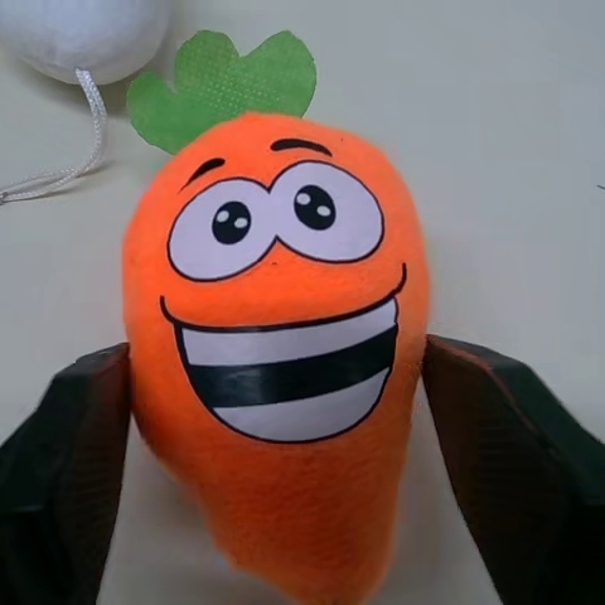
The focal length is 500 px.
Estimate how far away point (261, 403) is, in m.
0.08
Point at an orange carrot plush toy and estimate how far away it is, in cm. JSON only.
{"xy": [277, 267], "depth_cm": 8.6}
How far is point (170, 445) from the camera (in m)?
0.09
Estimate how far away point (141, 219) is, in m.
0.10
